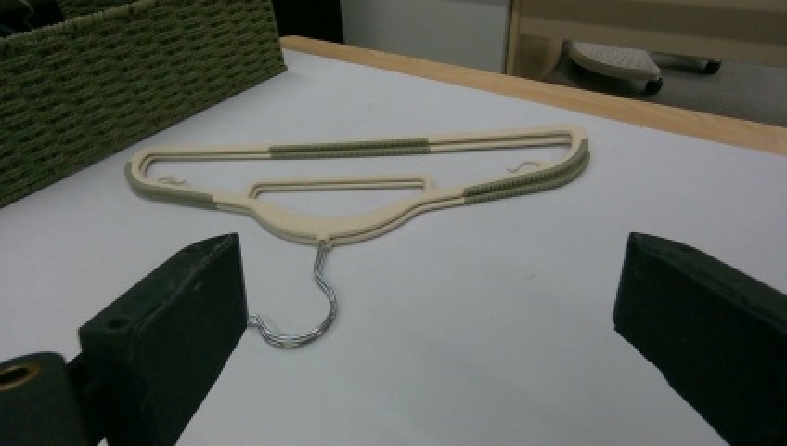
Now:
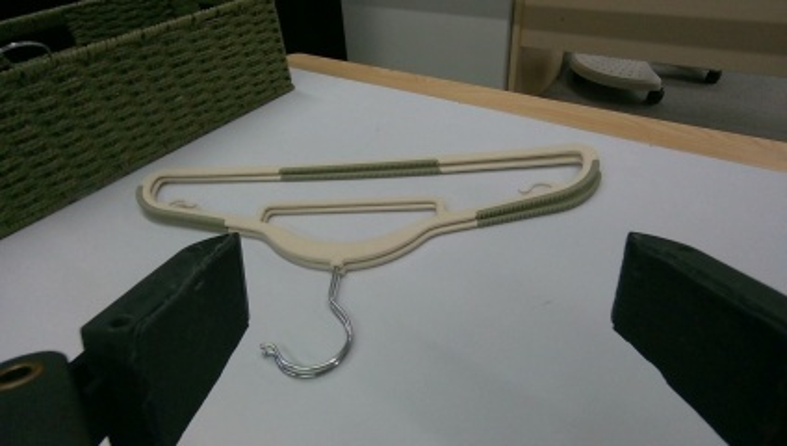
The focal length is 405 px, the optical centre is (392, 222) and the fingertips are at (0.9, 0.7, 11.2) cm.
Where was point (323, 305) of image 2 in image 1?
[308, 278]
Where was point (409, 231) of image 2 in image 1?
[396, 207]
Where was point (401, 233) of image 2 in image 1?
[388, 209]
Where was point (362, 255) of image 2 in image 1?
[348, 230]
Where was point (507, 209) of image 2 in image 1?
[494, 186]
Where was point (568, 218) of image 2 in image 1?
[556, 196]
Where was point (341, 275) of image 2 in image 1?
[327, 250]
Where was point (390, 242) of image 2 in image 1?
[377, 218]
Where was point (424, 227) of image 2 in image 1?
[411, 204]
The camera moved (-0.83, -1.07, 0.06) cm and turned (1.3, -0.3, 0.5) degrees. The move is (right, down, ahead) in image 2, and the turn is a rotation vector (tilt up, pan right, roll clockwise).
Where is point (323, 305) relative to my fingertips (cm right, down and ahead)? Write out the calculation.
In image 1: (308, 278)
Lens distortion: small
Corrected for the turn = (308, 278) rotated by (-1.3, 0.3, -0.5) degrees = (310, 288)
Disparity in y = 288 - 305 = -17 px
Pixels from centre = 288 - 222 = 66 px
Depth = (focal length * move down - pixels from centre * move ahead) / disparity = (405 * (-1.07) - 66 * 0.06) / (-17) = (-433.35 - 3.96) / (-17) = -437.31 / (-17) = 25.7 cm
Right of the camera = (x - centre x) * depth / focal length = (323 - 392) * 25.7 / 405 = -4.4 cm
Down from the camera = (y - centre y) * depth / focal length = (305 - 222) * 25.7 / 405 = 5.3 cm
Offset = (right, down, depth) - fingertips = (-4.4, 5.3, 25.7) - (0.9, 0.7, 11.2) = (-5.3, 4.6, 14.5) cm
Between the fingers? no
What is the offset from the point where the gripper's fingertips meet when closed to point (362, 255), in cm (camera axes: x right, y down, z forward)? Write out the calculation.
In image 1: (348, 230)
Lens distortion: small
Corrected for the turn = (348, 230) rotated by (-1.3, 0.3, -0.5) degrees = (350, 240)
Disparity in y = 240 - 255 = -15 px
Pixels from centre = 240 - 222 = 18 px
Depth = (focal length * move down - pixels from centre * move ahead) / disparity = (405 * (-1.07) - 18 * 0.06) / (-15) = (-433.35 - 1.08) / (-15) = -434.43 / (-15) = 29.0 cm
Right of the camera = (x - centre x) * depth / focal length = (362 - 392) * 29.0 / 405 = -2.1 cm
Down from the camera = (y - centre y) * depth / focal length = (255 - 222) * 29.0 / 405 = 2.4 cm
Offset = (right, down, depth) - fingertips = (-2.1, 2.4, 29.0) - (0.9, 0.7, 11.2) = (-3.0, 1.7, 17.8) cm
Between the fingers? no
